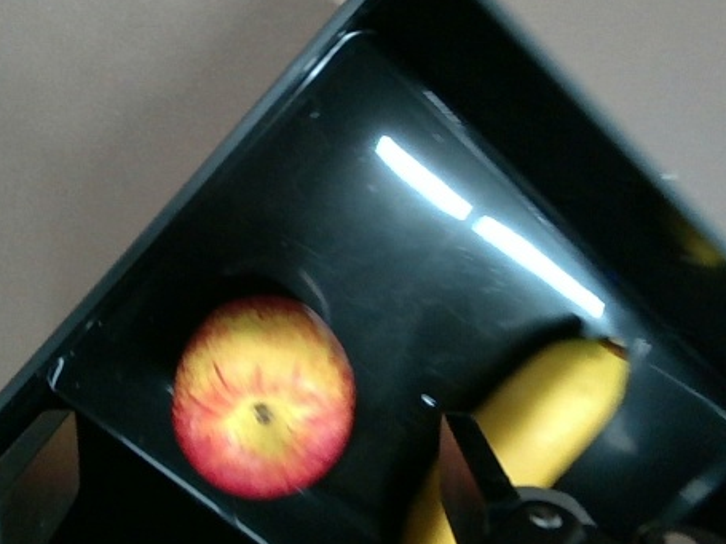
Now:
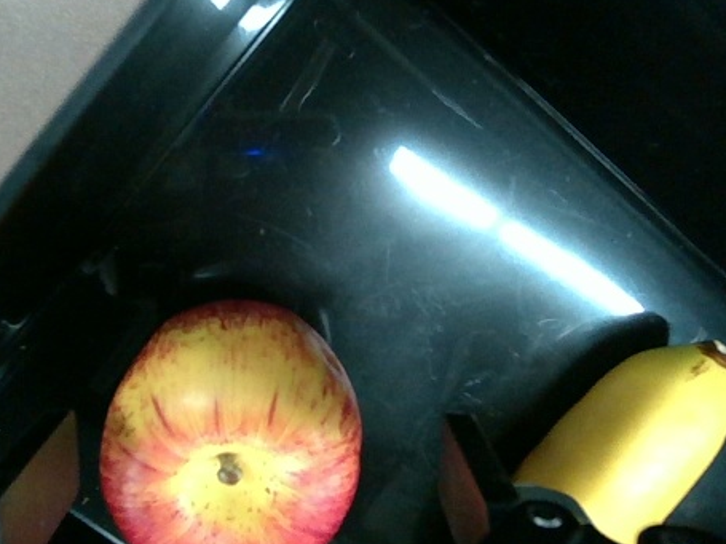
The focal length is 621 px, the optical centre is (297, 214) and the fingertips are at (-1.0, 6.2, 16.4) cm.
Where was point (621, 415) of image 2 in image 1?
[541, 388]
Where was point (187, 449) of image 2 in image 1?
[237, 399]
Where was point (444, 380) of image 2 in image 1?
[413, 357]
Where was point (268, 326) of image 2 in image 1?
[291, 316]
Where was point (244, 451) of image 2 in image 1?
[275, 402]
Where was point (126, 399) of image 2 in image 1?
[194, 364]
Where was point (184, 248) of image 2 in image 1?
[225, 252]
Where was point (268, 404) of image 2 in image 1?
[293, 371]
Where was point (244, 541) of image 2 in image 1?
[273, 464]
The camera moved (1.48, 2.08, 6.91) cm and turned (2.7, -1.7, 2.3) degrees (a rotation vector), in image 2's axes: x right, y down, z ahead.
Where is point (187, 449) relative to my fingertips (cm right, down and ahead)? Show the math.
Match in image 1: (237, 399)
Lens distortion: small
With the camera's turn undone = (237, 399) rotated by (-2.7, 1.7, -2.3) degrees = (263, 433)
Disparity in x = 263 - 187 = 76 px
Pixels from centre = 263 - 297 = -34 px
Depth = (focal length * move right - pixels from centre * move ahead) / disparity = (621 * 1.48 - (-34) * 6.91) / 76 = (919.08 - (-234.94)) / 76 = 1154.02 / 76 = 15.2 cm
Right of the camera = (x - centre x) * depth / focal length = (187 - 297) * 15.2 / 621 = -2.7 cm
Down from the camera = (y - centre y) * depth / focal length = (449 - 214) * 15.2 / 621 = 5.8 cm
Offset = (right, down, depth) - fingertips = (-2.7, 5.8, 15.2) - (-1.0, 6.2, 16.4) = (-1.7, -0.4, -1.2) cm
Would closing now pinch that exact spot? yes
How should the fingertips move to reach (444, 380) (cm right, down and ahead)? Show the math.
Match in image 1: (413, 357)
Lens distortion: small
With the camera's turn undone = (413, 357) rotated by (-2.7, 1.7, -2.3) degrees = (440, 384)
Disparity in x = 440 - 444 = -4 px, too small to triangulate
Estimated depth ≈ 22.1 cm
Right of the camera = (x - centre x) * depth / focal length = (444 - 297) * 22.1 / 621 = 5.2 cm
Down from the camera = (y - centre y) * depth / focal length = (380 - 214) * 22.1 / 621 = 5.9 cm
Offset = (right, down, depth) - fingertips = (5.2, 5.9, 22.1) - (-1.0, 6.2, 16.4) = (6.2, -0.3, 5.7) cm
Would closing now pinch that exact spot? no
